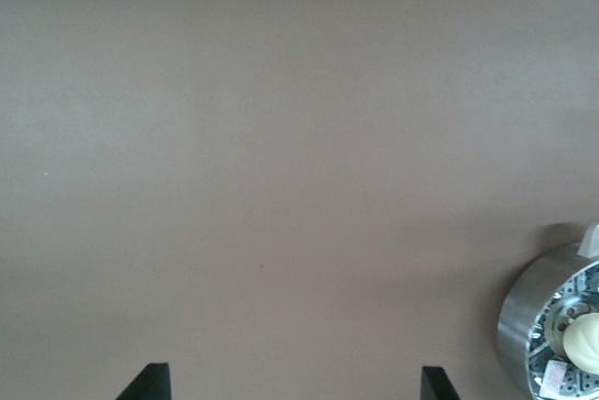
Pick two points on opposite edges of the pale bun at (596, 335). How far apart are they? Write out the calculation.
Physical size ≈ 8.1 cm
Endpoints: (596, 313), (596, 375)
Size in the image = 375 − 313 = 62 px
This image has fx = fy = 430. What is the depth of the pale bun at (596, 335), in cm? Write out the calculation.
Distance from the camera = focal length × physical size ÷ size in the image = 430 × 8.1 ÷ 62 = 56.2 cm
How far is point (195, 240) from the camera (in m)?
0.525
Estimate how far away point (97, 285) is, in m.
0.525
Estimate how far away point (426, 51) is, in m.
0.512
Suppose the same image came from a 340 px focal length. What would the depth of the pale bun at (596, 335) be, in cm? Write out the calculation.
Distance from the camera = focal length × physical size ÷ size in the image = 340 × 8.1 ÷ 62 = 44.4 cm
